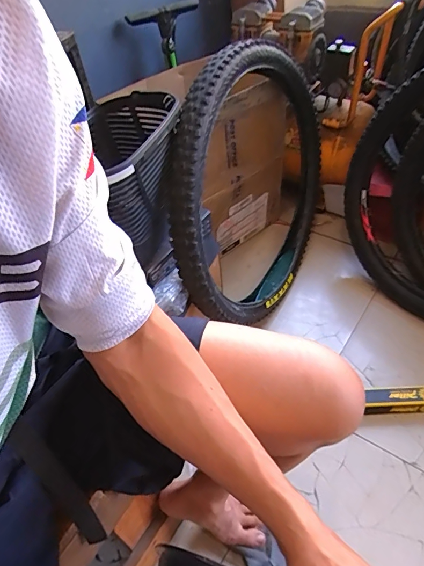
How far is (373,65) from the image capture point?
46.68 inches

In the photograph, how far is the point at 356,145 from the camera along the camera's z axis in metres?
1.192

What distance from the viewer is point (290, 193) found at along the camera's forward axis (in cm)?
152.8

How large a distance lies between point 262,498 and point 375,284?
964 mm

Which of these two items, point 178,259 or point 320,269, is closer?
point 178,259

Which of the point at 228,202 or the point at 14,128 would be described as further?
the point at 228,202

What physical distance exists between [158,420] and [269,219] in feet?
3.612

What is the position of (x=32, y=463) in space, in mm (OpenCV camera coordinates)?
(-178, 179, 402)

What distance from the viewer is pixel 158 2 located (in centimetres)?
110.5

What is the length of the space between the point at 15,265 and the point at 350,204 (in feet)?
3.641

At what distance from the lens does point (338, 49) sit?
1.142 metres

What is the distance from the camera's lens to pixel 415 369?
3.455ft

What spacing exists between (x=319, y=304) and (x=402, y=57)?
0.748 meters

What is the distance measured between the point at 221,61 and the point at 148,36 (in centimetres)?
49.0

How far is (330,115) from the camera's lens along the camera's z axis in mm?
1194

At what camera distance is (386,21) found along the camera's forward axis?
118.7 cm

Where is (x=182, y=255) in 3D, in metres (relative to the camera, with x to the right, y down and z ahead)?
(-0.056, -0.053, 0.783)

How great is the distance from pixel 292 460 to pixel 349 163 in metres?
0.939

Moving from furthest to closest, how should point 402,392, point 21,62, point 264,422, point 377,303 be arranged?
point 377,303
point 402,392
point 264,422
point 21,62

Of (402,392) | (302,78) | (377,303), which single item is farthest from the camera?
(377,303)

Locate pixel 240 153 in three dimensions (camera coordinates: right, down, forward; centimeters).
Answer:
(7.8, -35.1, 110.4)

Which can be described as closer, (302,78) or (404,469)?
(404,469)

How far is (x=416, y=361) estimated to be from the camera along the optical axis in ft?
3.489
